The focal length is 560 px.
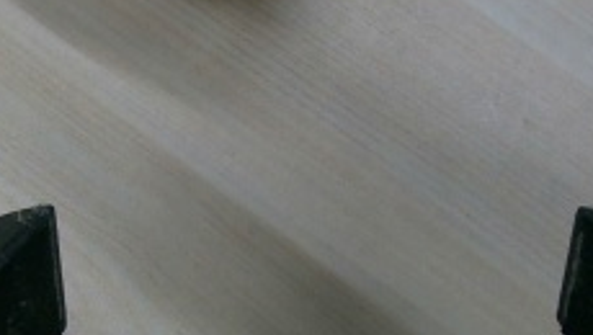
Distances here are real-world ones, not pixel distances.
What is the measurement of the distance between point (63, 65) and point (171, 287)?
0.069m

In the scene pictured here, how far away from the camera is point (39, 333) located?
80 millimetres

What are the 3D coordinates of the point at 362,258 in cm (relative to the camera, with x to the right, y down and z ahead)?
(1.7, 2.5, 15.1)

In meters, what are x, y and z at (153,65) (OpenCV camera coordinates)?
(-0.040, -0.028, 0.155)

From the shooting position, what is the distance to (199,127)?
0.503ft

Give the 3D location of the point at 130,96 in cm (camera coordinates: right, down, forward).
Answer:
(-4.6, -2.0, 15.3)

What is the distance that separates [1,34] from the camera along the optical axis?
15.4 centimetres

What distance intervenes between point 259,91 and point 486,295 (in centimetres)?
8.2

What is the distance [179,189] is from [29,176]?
41mm

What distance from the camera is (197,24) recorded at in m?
0.157

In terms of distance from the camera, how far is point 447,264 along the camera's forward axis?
0.500 feet

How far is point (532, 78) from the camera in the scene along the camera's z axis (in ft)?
0.522

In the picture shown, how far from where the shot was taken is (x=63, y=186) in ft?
0.490

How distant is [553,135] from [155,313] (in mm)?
118

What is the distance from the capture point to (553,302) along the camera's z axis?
0.501ft

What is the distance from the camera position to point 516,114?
0.158m

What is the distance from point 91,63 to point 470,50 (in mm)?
105

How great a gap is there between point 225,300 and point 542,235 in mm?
87
